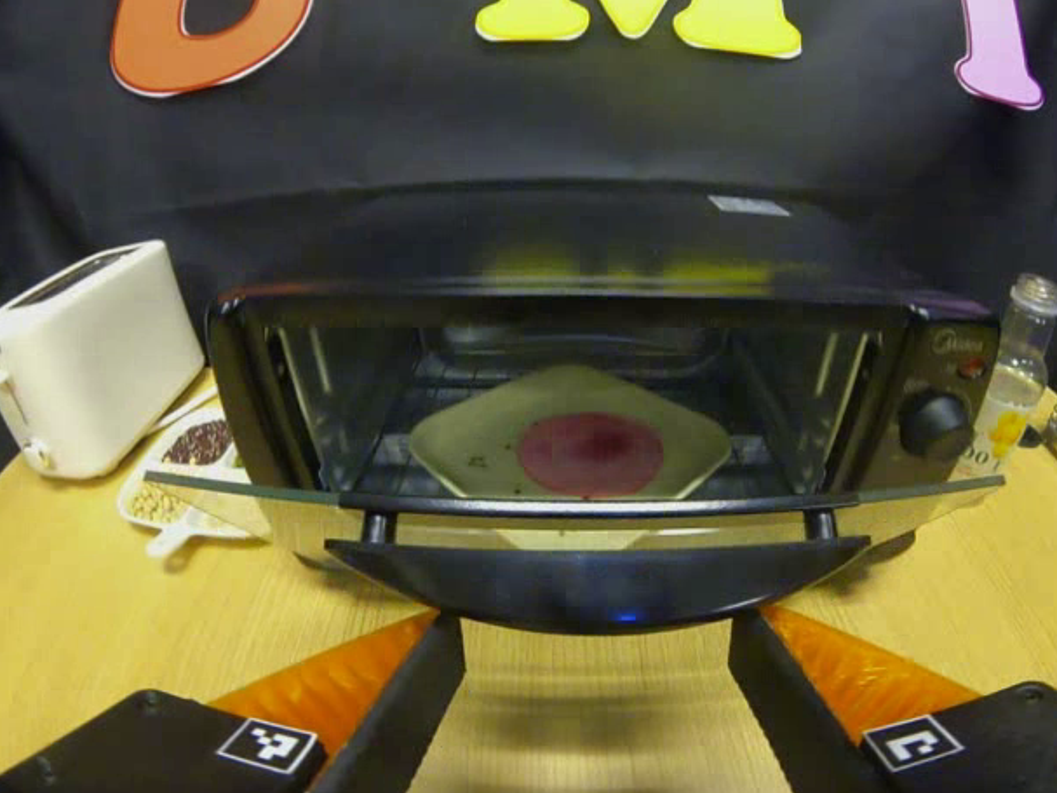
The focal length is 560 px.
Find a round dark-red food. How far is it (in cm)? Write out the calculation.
Pixel: (587, 454)
Edges: (518, 454), (662, 454)
Apparent size = 662 - 518 = 144 px
Actual size ≈ 7.5 cm
Depth = focal length × actual size / apparent size = 560 × 7.5 / 144 = 29.2 cm
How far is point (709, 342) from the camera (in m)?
0.387
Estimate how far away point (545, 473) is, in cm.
27.2
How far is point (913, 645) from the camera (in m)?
0.228
